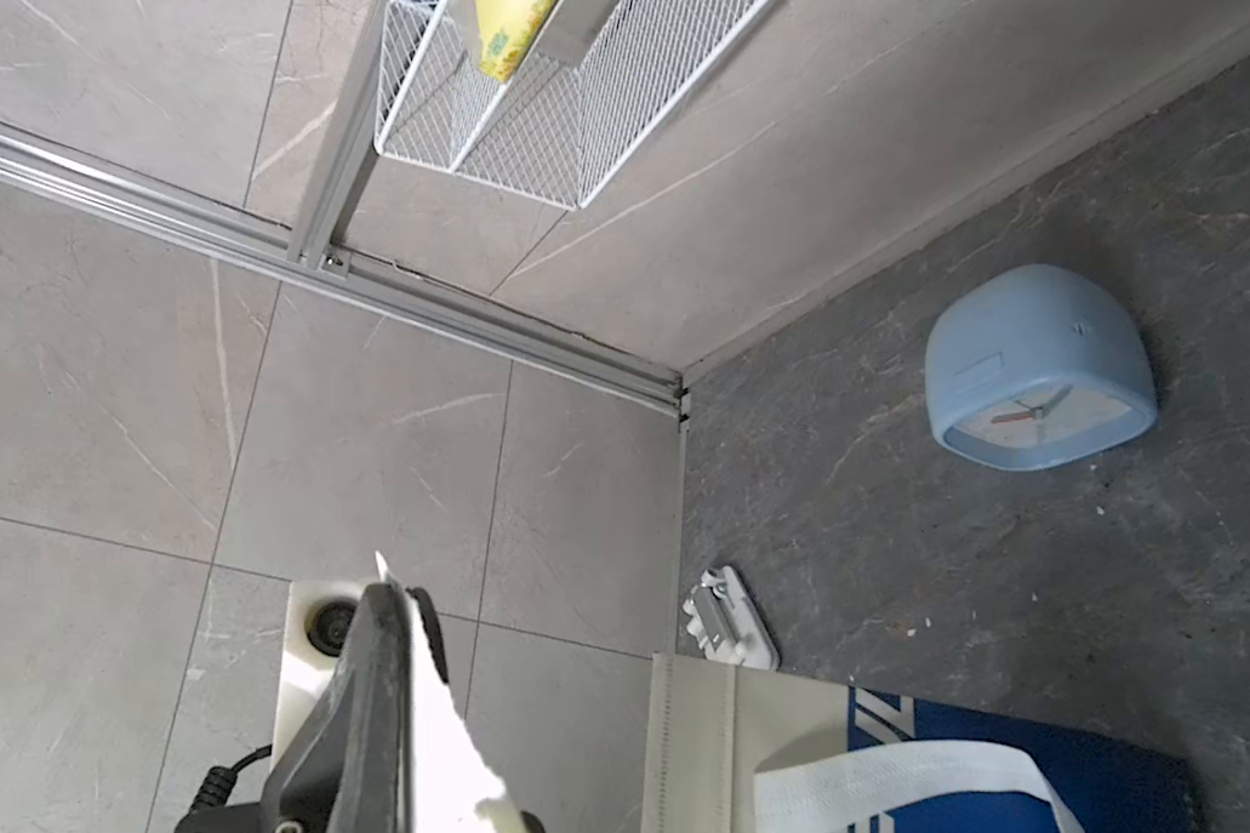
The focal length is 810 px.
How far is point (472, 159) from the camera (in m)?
0.464
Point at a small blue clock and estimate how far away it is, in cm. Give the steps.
Pixel: (1039, 386)
Edge pixels: (1009, 271), (1057, 464)
Apparent span = √((1057 − 1009)² + (464 − 271)²) = 199 px
Physical span ≈ 10.7 cm
Depth = focal length × physical span / apparent span = 810 × 10.7 / 199 = 43.6 cm
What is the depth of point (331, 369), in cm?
79.2
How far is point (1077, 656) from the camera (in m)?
0.441
